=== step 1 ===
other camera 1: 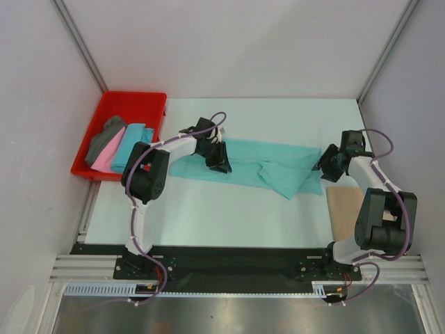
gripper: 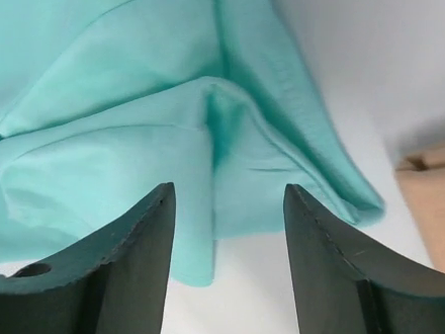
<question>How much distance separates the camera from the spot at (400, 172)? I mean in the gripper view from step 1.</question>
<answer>I'd estimate 161 millimetres.</answer>
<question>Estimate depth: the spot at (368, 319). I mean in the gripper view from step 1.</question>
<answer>It's about 65 millimetres away.</answer>
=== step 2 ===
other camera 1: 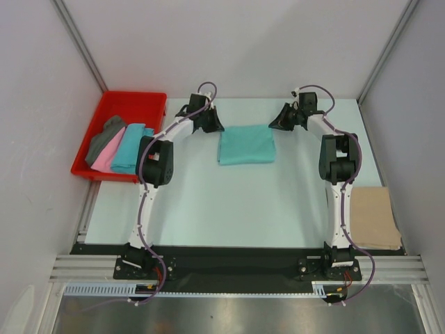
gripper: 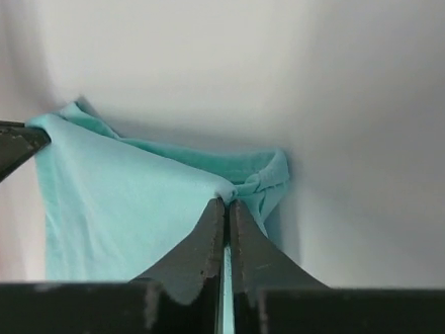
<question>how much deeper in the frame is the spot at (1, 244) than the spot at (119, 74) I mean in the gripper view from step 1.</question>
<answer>Around 163 millimetres, I think.</answer>
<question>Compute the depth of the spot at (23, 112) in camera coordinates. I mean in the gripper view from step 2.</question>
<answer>That's 359 millimetres.</answer>
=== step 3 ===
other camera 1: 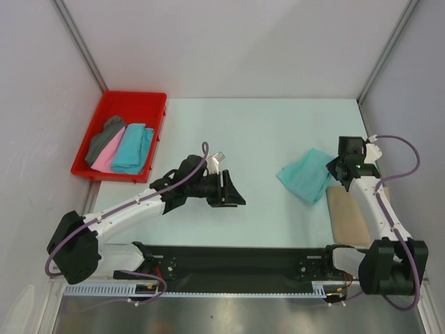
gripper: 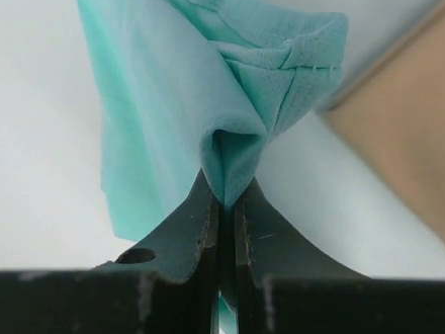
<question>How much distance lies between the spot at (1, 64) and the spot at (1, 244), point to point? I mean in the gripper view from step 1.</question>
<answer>Estimated: 196 millimetres.</answer>
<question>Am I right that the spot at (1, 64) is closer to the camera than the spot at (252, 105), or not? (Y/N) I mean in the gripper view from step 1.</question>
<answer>N</answer>
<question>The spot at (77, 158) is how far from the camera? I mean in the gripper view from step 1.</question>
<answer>About 239 millimetres from the camera.</answer>
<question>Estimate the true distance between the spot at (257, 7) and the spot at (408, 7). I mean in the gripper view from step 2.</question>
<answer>Somewhere around 64 millimetres.</answer>
